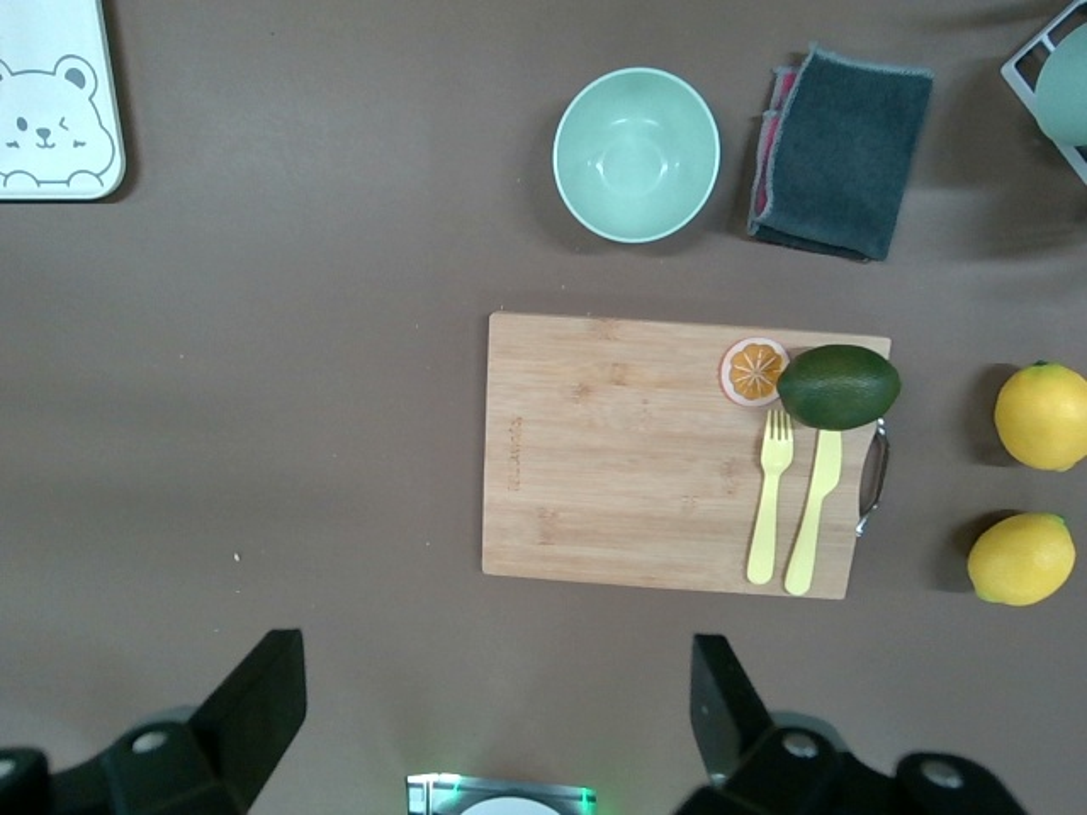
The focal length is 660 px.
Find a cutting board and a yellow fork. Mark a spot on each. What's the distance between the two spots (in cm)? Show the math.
Cutting board: pixel (624, 476), depth ~ 57.2 cm
Yellow fork: pixel (775, 459), depth ~ 55.2 cm
Offset across the image ~ 12.6 cm
Depth offset = 57.2 - 55.2 = 2.0 cm
Straight-line distance = sqrt(offset across the image**2 + depth offset**2) = sqrt(12.6**2 + 2.0**2) = 12.8 cm
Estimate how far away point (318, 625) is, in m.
0.642
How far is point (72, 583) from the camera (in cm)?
64.6
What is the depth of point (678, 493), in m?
0.573
